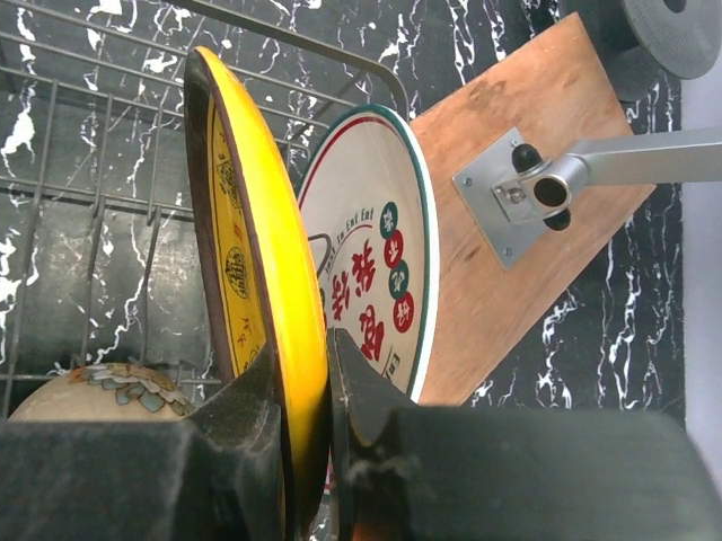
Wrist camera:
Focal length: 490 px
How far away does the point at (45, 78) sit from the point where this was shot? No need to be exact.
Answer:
Depth: 11 inches.
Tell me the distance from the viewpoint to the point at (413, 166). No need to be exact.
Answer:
The depth is 7 inches.
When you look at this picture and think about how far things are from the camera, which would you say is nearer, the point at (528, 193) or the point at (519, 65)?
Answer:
The point at (528, 193), it seems.
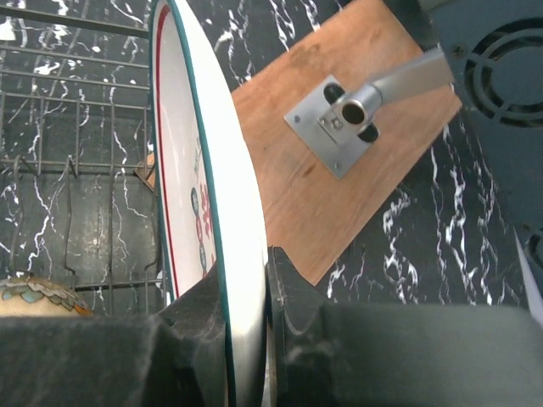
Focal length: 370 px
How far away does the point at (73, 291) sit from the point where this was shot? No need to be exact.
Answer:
Depth: 12 inches.
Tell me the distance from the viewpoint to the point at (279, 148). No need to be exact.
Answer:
The depth is 17 inches.
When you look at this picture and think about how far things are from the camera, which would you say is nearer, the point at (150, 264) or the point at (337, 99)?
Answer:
The point at (150, 264), it seems.
